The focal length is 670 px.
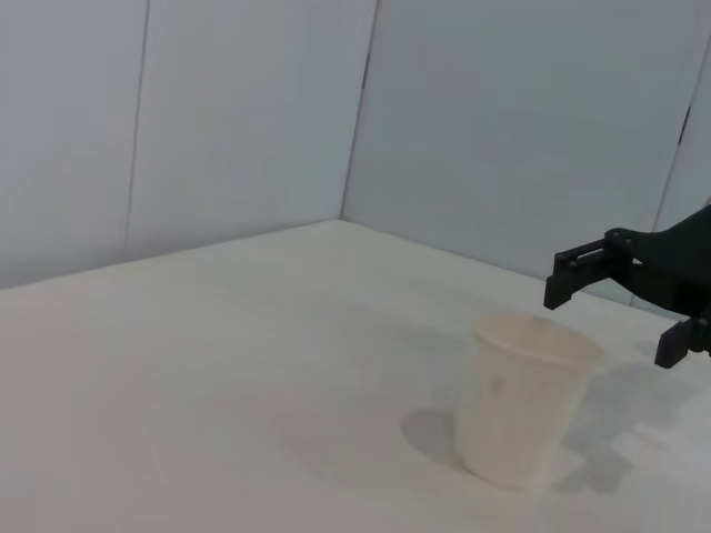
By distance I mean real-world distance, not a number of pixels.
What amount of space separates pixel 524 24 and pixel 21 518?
0.736m

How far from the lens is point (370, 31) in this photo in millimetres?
879

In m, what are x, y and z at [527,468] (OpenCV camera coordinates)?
(0.097, 0.108, 0.370)

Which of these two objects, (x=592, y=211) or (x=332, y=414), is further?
(x=592, y=211)

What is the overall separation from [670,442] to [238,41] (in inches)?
20.06

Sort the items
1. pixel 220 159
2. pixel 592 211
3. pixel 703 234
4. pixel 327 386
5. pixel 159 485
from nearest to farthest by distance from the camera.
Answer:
pixel 159 485 < pixel 703 234 < pixel 327 386 < pixel 220 159 < pixel 592 211

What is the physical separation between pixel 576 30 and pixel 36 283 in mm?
628

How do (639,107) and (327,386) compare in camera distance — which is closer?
(327,386)

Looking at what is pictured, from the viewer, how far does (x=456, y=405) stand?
0.460 meters

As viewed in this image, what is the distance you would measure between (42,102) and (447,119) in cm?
50.6

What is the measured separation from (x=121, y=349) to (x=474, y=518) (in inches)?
9.44

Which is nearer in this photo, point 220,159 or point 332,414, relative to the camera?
point 332,414

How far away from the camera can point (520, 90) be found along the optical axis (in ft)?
2.669

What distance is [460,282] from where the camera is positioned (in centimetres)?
76.1

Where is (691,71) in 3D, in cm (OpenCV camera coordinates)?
(37.1, -21.4, 73.8)

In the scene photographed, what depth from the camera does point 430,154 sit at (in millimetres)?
875

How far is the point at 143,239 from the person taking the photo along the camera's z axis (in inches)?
24.42

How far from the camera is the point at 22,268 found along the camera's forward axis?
516 millimetres

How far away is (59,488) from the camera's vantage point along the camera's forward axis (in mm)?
298

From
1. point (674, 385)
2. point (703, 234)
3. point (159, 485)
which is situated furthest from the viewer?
point (674, 385)

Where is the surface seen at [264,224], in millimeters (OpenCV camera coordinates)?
(-97, -52, 785)

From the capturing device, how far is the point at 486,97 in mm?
832

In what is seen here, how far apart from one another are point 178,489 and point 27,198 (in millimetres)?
290
